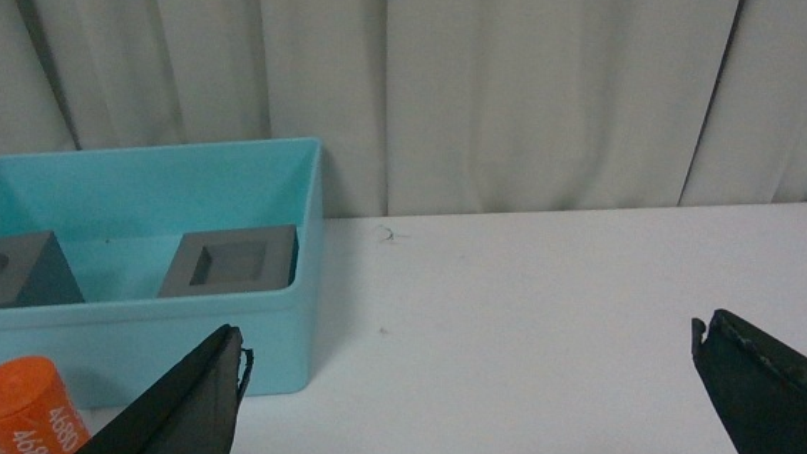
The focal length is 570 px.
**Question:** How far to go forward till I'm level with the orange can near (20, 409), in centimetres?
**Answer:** 13.4 cm

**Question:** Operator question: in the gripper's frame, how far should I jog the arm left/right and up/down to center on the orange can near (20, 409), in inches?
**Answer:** 8.6 in left / 7.2 in down

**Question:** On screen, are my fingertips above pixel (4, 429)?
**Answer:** yes

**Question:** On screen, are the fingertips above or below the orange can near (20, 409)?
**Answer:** above

